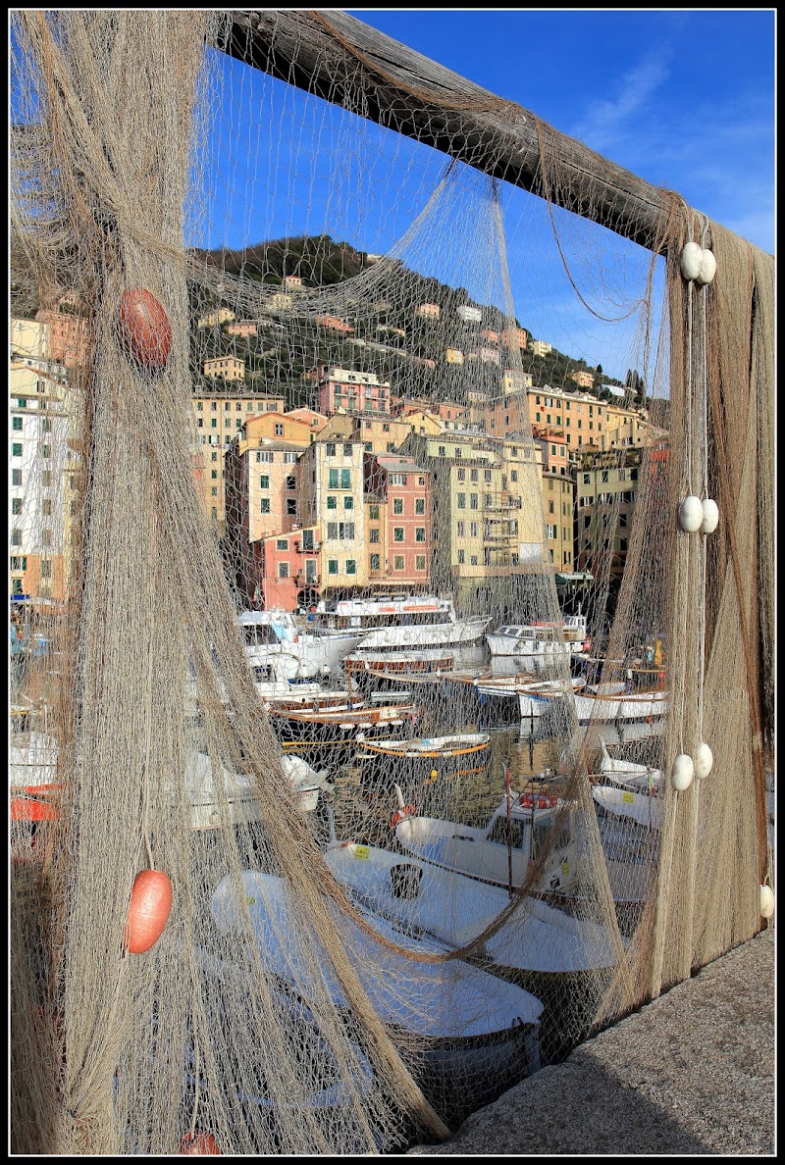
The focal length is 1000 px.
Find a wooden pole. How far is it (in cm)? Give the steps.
Pixel: (444, 115)
Opposite edges: (231, 13), (706, 240)
Apparent size = √((706 - 231)² + (240 - 13)²) = 526 px
True size ≈ 112.6 cm
Depth = focal length · true size / apparent size = 1000 · 112.6 / 526 = 214.1 cm
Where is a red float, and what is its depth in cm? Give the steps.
Pixel: (143, 329)
Opposite edges: (133, 288), (155, 372)
Apparent size = √((155 - 133)² + (372 - 288)²) = 87 px
True size ≈ 14.4 cm
Depth = focal length · true size / apparent size = 1000 · 14.4 / 87 = 165.5 cm
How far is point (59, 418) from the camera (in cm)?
176.8
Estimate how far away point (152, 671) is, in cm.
173.6
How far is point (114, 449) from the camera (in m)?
1.69
